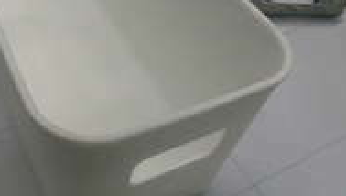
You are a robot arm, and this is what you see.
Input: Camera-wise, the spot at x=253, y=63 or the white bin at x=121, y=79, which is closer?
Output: The spot at x=253, y=63.
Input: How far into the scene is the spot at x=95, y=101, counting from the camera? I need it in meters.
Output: ~0.240 m.
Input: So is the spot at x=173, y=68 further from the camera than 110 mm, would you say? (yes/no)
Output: Yes.
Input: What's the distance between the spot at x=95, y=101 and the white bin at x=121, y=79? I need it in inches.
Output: ~1.0 in.
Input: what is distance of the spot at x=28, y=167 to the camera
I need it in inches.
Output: ~8.1 in.
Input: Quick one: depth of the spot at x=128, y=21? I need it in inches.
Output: ~10.2 in.
